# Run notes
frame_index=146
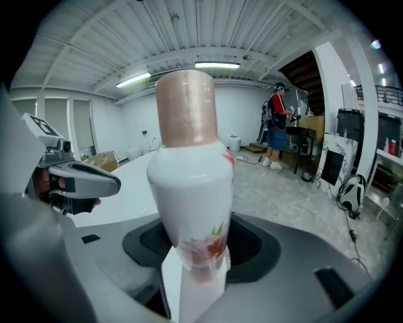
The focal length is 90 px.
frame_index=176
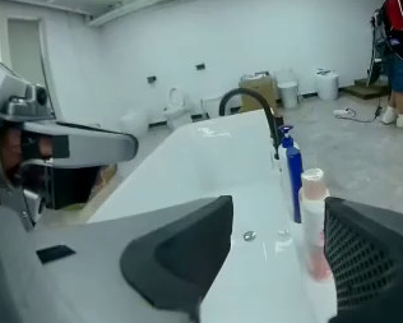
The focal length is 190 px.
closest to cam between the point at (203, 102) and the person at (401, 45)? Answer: The person at (401, 45)
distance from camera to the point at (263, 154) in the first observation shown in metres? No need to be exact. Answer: 2.7 metres
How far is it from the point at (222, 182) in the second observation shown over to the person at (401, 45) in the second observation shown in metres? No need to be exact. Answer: 2.0 metres
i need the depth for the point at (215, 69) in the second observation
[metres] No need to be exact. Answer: 3.5 metres
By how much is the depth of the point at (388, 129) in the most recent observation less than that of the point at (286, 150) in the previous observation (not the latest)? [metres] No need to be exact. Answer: 0.3 metres
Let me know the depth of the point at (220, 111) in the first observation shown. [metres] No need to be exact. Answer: 3.3 metres
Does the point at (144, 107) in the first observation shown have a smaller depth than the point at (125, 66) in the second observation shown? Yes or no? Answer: Yes
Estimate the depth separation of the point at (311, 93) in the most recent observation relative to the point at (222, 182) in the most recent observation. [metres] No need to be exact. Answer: 1.8 metres
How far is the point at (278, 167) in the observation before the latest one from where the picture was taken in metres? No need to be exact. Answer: 1.6 metres
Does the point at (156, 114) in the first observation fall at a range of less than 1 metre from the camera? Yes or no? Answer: No
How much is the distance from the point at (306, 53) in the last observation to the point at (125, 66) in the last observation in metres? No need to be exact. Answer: 3.8 metres
